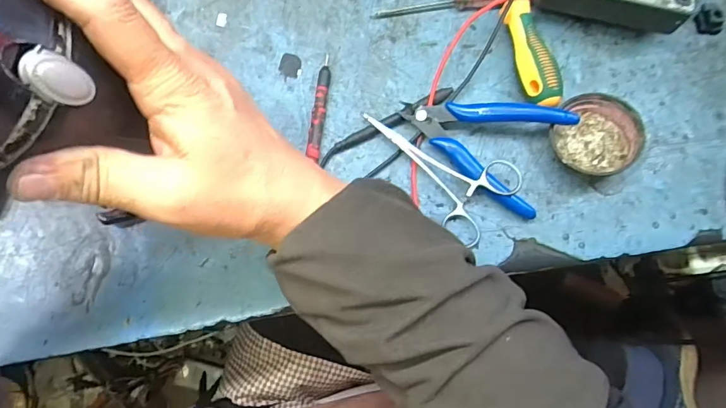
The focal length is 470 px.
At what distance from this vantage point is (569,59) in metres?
0.370

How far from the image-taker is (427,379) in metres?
0.261

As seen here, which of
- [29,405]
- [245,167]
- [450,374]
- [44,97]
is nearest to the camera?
[44,97]

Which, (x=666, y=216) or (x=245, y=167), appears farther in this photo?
(x=666, y=216)

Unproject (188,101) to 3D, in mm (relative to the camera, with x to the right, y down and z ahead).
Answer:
(-79, -46, 210)

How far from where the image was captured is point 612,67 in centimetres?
36.9

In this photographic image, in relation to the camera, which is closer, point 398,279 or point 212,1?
point 398,279

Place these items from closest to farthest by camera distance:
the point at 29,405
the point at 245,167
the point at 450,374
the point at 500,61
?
the point at 245,167 → the point at 450,374 → the point at 500,61 → the point at 29,405

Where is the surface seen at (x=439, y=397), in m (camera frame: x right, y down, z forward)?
(0.044, 0.111, 0.267)

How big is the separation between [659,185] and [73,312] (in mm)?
440

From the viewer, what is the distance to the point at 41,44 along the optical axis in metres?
0.179

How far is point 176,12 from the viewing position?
15.33 inches

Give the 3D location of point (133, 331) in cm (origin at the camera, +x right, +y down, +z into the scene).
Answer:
(-16.4, 9.1, 33.3)

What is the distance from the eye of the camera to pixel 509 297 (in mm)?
277

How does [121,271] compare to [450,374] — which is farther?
[121,271]

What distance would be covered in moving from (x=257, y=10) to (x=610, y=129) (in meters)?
0.295

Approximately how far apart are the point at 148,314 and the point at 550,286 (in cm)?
105.5

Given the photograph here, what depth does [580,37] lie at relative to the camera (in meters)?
0.373

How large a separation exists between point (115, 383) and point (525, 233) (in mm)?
955

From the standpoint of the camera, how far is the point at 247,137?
0.227 m

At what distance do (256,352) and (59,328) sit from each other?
180 millimetres

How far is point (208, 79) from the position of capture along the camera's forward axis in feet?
0.733

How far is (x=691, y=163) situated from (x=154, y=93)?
36.8cm
